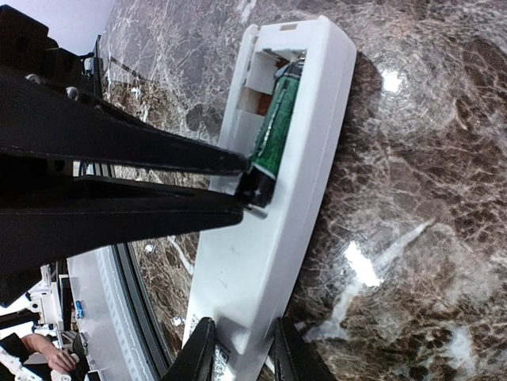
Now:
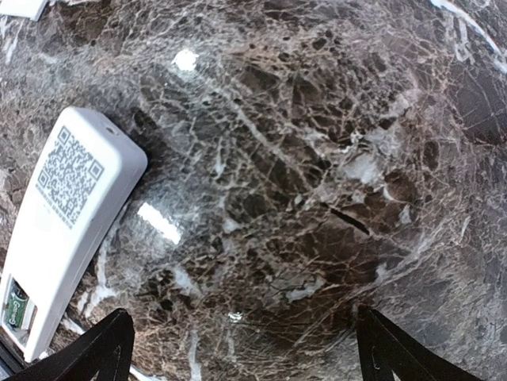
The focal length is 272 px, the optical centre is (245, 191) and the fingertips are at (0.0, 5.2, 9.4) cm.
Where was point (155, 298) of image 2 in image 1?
[407, 361]
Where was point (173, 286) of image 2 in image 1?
[444, 352]
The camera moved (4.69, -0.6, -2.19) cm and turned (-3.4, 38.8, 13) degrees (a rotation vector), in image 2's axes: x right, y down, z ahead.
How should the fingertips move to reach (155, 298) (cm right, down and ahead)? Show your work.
Match in image 1: (407, 361)
Lens distortion: too large to triangulate
Depth by eye ≈ 10.5 cm
Right of the camera ≈ -3.8 cm
Down from the camera ≈ 4.6 cm
Offset = (right, down, depth) - fingertips = (-3.8, 4.6, 10.5) - (0.0, 5.2, 9.4) = (-3.8, -0.6, 1.1) cm
Between the fingers? maybe
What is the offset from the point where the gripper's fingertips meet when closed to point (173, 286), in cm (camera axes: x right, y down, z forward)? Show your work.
Match in image 1: (444, 352)
Lens distortion: too large to triangulate
Depth by eye ≈ 10.3 cm
Right of the camera ≈ -2.9 cm
Down from the camera ≈ 3.8 cm
Offset = (right, down, depth) - fingertips = (-2.9, 3.8, 10.3) - (0.0, 5.2, 9.4) = (-2.9, -1.4, 0.9) cm
Between the fingers? maybe
